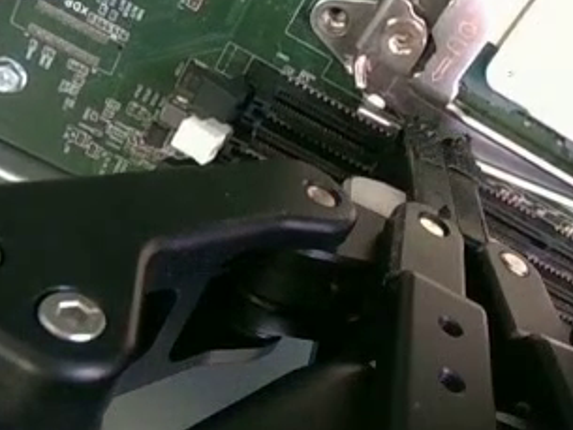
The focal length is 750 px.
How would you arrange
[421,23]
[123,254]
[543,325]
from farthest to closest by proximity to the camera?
[421,23]
[543,325]
[123,254]

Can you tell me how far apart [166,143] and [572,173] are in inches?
3.43

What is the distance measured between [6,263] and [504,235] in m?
0.116

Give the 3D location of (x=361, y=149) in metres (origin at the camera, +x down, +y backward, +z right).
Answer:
(-0.014, -0.158, 0.016)

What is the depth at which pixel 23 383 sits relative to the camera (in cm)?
6.8

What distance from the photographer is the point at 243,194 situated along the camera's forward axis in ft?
0.339

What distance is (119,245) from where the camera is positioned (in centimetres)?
8.4

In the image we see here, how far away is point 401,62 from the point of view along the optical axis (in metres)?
0.143

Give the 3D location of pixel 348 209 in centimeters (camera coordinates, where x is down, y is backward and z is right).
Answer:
(-0.1, -11.2, 1.0)

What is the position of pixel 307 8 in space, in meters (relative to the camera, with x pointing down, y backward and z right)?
(-0.040, -0.145, 0.004)

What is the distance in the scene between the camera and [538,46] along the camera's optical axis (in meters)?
0.134

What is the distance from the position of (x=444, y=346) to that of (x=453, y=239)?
0.113ft

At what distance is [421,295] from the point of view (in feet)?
0.307

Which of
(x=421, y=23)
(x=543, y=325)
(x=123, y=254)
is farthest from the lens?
(x=421, y=23)

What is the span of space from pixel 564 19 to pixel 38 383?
10.8cm

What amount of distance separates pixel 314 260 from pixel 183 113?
0.064 m

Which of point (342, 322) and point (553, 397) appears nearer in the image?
point (553, 397)

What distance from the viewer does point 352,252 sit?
11.1 cm

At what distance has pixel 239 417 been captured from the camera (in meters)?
0.075

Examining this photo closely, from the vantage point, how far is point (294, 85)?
0.153 m

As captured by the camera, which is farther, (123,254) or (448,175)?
(448,175)

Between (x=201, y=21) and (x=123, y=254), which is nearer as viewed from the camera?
(x=123, y=254)

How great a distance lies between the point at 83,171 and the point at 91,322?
0.105m
